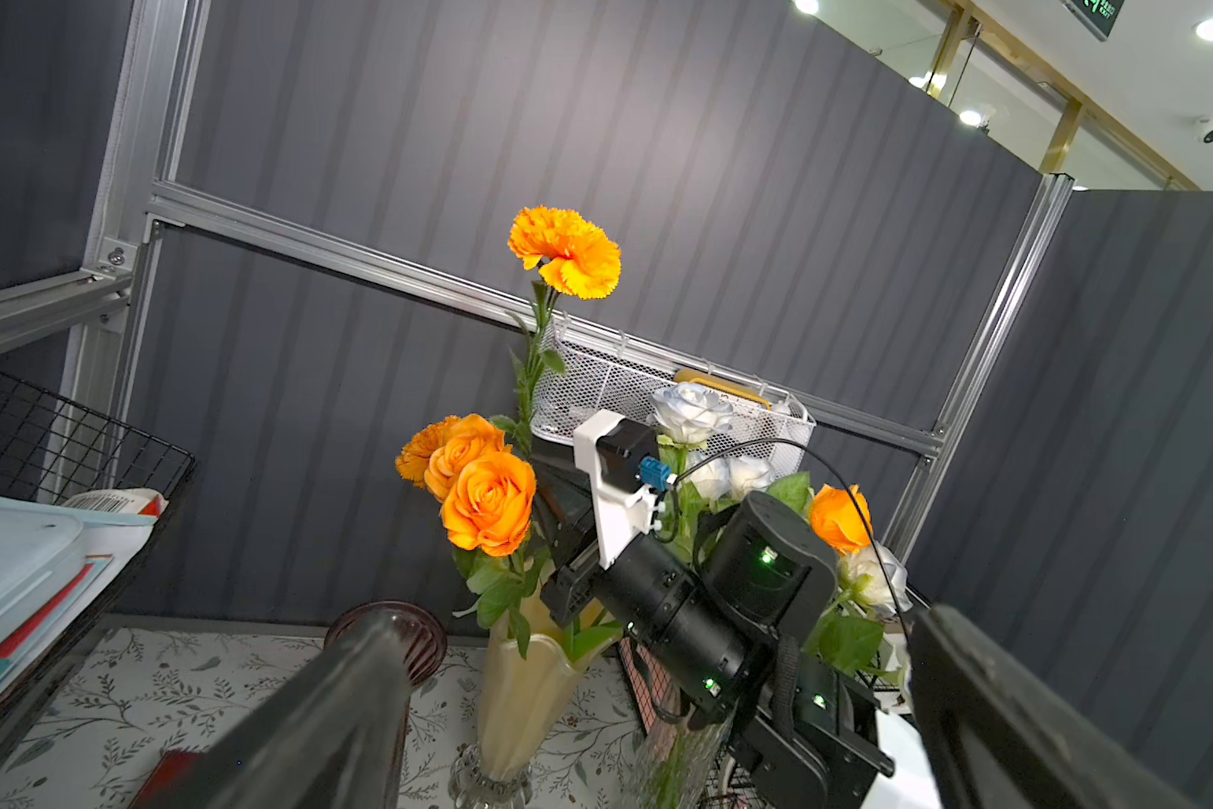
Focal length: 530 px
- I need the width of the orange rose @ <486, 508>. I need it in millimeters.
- About 59 millimeters.
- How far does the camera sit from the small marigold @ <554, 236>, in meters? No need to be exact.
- About 0.38 meters.
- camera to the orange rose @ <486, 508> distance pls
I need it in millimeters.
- About 370 millimeters.
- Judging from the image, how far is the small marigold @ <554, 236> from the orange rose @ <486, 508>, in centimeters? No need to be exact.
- About 18 centimeters.
